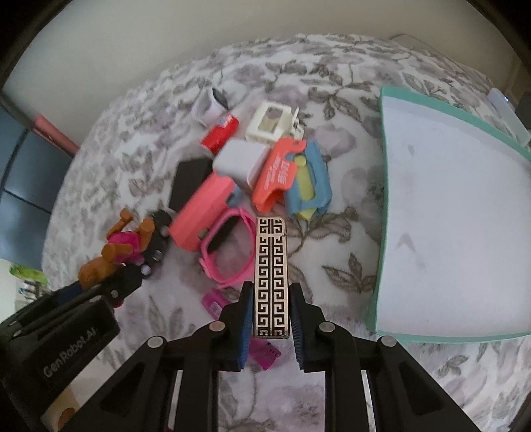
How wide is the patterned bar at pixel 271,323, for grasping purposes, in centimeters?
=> 1.8 centimeters
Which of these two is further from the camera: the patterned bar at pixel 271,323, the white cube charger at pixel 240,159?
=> The white cube charger
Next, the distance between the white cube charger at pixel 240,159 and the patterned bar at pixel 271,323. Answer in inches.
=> 5.3 inches
